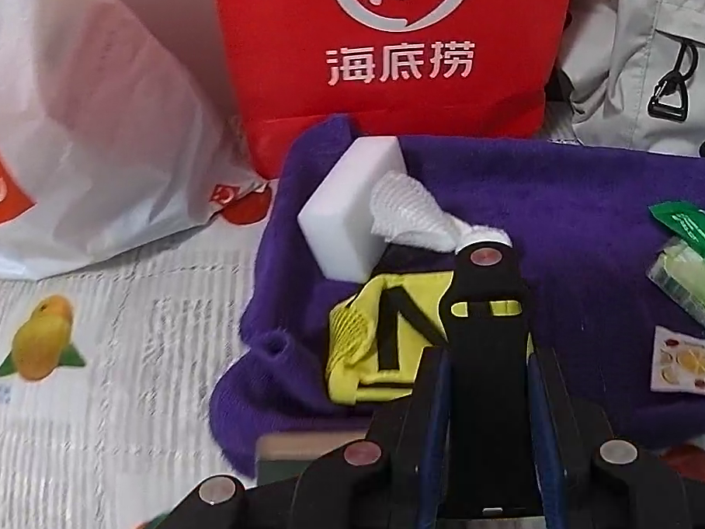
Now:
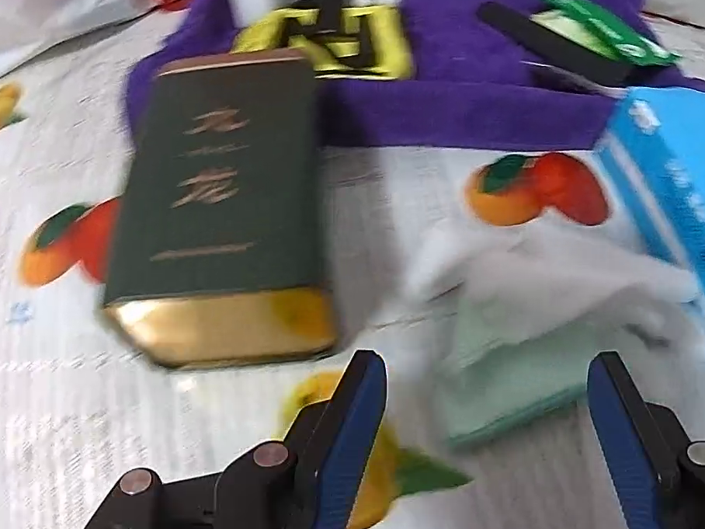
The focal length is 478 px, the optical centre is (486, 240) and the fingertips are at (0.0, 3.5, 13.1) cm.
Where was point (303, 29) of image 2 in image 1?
[406, 300]
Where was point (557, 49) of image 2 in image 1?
[684, 302]
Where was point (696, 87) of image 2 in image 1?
out of view
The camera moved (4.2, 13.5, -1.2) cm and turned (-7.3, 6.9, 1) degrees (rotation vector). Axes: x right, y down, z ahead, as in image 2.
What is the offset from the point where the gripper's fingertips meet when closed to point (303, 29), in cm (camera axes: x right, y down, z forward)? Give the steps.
Same point in image 1: (406, 300)
Lens distortion: too large to triangulate
Estimated depth ≈ 25.5 cm
Right of the camera ≈ -11.1 cm
Down from the camera ≈ -12.8 cm
From the fingertips = (right, down, depth) − fingertips = (-11.1, -12.8, 25.5) − (0.0, 3.5, 13.1) = (-11.1, -16.3, 12.4) cm
Between the fingers? no
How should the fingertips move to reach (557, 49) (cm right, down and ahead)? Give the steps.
Same point in image 1: (684, 302)
Lens distortion: too large to triangulate
Estimated depth ≈ 30.9 cm
Right of the camera ≈ 4.9 cm
Down from the camera ≈ -13.2 cm
From the fingertips = (right, down, depth) − fingertips = (4.9, -13.2, 30.9) − (0.0, 3.5, 13.1) = (4.9, -16.7, 17.8) cm
Between the fingers? no
